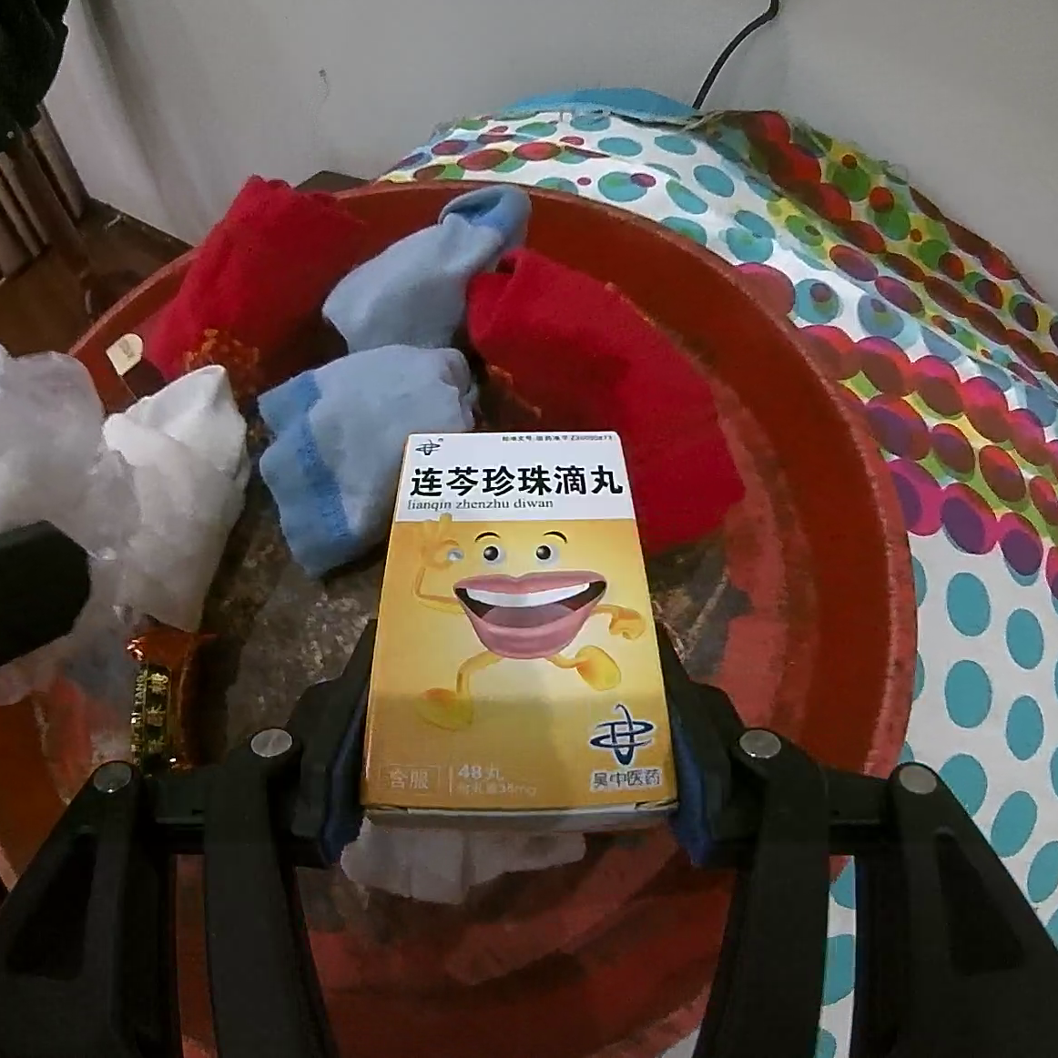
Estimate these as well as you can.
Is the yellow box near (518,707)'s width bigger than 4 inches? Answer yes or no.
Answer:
no
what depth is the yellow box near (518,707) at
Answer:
3.5 inches
